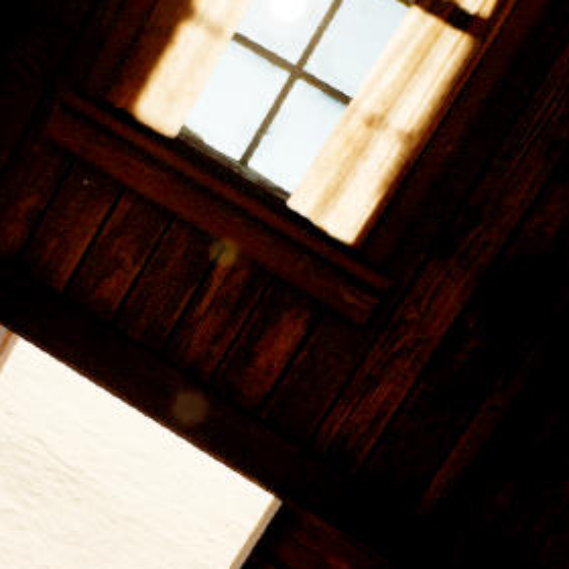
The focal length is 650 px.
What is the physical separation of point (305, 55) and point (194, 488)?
33.3ft

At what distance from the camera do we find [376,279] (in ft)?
7.16

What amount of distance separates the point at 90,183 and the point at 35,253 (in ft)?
1.04

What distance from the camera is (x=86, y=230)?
2241 millimetres

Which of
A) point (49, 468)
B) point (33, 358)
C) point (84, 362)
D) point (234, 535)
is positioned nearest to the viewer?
point (84, 362)

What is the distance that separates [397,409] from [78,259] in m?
1.22

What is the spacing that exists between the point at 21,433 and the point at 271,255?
840 cm

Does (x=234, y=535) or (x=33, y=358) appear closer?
(x=234, y=535)

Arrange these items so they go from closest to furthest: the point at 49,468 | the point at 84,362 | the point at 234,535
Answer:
the point at 84,362, the point at 49,468, the point at 234,535

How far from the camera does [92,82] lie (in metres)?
2.21

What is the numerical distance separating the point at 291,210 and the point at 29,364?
1125 cm

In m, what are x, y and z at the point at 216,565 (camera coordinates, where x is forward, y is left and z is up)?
(9.08, 1.00, -4.06)

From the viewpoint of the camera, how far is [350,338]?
88.4 inches

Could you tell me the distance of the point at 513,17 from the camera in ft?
7.24

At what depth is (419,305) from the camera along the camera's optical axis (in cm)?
225

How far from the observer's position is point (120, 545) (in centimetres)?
804

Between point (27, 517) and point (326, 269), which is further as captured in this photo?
point (27, 517)

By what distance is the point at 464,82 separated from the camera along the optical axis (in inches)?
87.2

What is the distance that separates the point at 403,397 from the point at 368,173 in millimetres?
758

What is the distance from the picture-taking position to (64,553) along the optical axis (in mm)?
7137

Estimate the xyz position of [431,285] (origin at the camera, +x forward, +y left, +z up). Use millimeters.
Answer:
(2244, -479, -12)

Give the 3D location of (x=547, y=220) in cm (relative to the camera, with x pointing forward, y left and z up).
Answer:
(224, -84, 20)

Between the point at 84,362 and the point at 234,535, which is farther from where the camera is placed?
the point at 234,535
